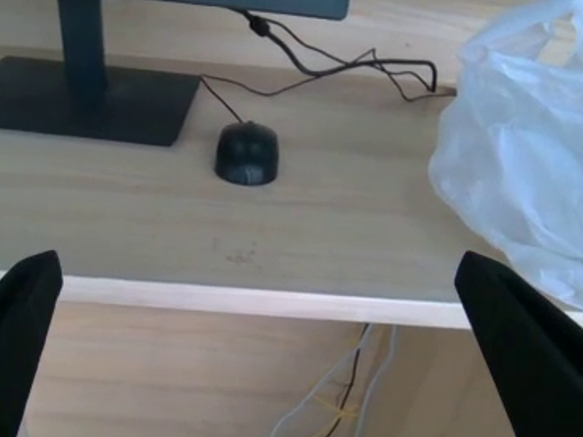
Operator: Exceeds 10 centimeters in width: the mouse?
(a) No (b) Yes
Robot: a
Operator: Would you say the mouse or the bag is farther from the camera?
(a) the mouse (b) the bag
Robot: a
